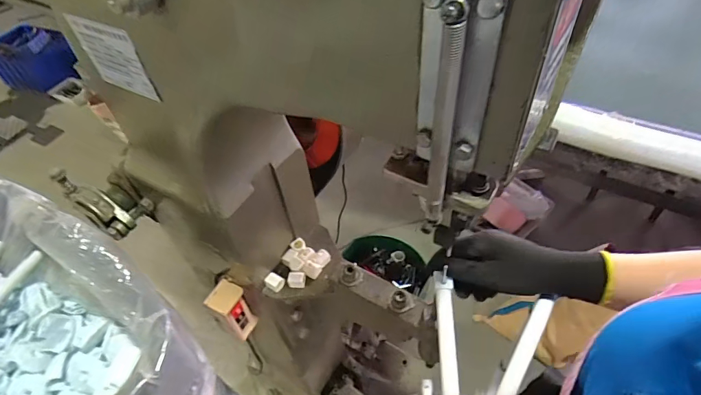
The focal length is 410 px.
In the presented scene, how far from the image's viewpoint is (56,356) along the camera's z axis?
1.760 feet

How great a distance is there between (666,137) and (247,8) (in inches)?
32.38

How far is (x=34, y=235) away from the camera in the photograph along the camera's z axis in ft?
1.65

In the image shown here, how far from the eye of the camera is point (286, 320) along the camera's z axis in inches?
28.50

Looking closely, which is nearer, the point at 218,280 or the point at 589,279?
the point at 589,279

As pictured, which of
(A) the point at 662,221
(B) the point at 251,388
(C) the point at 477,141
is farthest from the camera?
(A) the point at 662,221

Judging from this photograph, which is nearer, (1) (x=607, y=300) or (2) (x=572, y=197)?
(1) (x=607, y=300)

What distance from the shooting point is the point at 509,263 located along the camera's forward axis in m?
0.43

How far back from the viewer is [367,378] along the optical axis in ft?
4.28

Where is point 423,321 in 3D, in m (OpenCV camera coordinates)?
(0.093, 0.160, 0.533)

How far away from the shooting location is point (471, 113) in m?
0.23

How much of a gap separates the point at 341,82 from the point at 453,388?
1.070 ft

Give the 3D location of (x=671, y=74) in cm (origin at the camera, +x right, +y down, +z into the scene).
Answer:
(110.3, -42.1, 142.1)

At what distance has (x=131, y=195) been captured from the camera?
61.3 centimetres

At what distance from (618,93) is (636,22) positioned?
0.25m

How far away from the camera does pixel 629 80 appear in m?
1.46

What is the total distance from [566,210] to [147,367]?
1.96 m

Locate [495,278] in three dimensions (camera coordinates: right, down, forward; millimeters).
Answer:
(150, 84, 429)

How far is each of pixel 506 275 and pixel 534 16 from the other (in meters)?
0.31

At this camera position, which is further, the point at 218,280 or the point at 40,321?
the point at 218,280

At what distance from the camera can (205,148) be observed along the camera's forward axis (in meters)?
0.43

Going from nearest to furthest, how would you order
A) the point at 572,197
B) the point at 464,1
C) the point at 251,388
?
the point at 464,1, the point at 251,388, the point at 572,197

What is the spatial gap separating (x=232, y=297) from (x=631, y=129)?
0.83 metres
